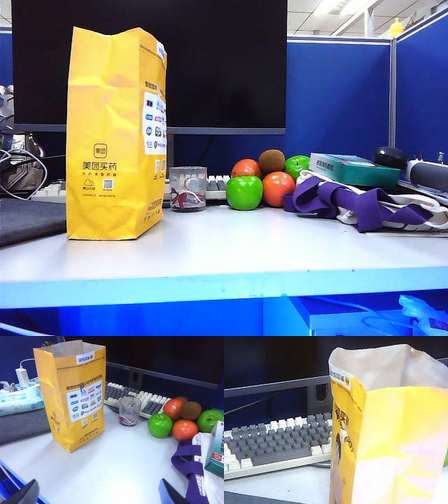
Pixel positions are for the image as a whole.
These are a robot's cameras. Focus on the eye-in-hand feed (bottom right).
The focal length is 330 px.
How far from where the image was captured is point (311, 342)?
60.2cm

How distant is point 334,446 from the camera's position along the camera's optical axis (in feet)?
1.531

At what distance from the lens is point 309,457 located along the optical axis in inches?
26.17

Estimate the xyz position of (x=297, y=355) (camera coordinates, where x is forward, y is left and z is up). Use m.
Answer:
(0.604, 0.070, 0.116)

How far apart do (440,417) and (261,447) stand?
42.5 cm

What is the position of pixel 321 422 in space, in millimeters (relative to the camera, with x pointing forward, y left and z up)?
(749, 32, -5)

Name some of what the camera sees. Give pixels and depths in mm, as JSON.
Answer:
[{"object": "keyboard", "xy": [269, 444], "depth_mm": 684}]

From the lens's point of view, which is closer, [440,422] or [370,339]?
[440,422]

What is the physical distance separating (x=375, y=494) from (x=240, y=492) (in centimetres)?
33.1

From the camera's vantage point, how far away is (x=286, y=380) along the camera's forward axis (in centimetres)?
61.8

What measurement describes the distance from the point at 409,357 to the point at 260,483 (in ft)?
1.203

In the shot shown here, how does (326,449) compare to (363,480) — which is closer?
(363,480)

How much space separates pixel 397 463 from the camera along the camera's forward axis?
0.362 m

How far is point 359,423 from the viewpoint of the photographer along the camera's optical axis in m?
0.340

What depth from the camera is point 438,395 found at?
13.05 inches

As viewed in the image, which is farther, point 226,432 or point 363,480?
point 226,432

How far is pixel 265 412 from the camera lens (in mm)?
792

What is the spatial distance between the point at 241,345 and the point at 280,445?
0.221 metres
